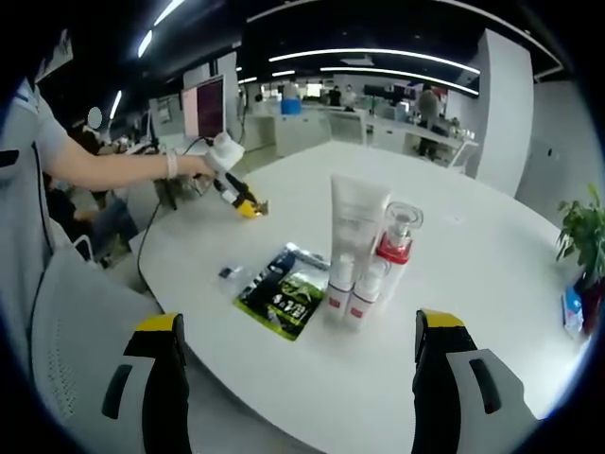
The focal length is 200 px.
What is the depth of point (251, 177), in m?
0.69
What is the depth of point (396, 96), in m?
3.43
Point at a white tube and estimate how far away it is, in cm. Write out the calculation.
Pixel: (360, 202)
Endpoints: (341, 255), (362, 180)
Size in pixels = sqrt((362 - 341)^2 + (255 - 180)^2) = 78 px
Actual size: about 7.8 cm
Depth = focal length * actual size / size in pixels = 200 * 7.8 / 78 = 20.0 cm
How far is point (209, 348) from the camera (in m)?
0.22
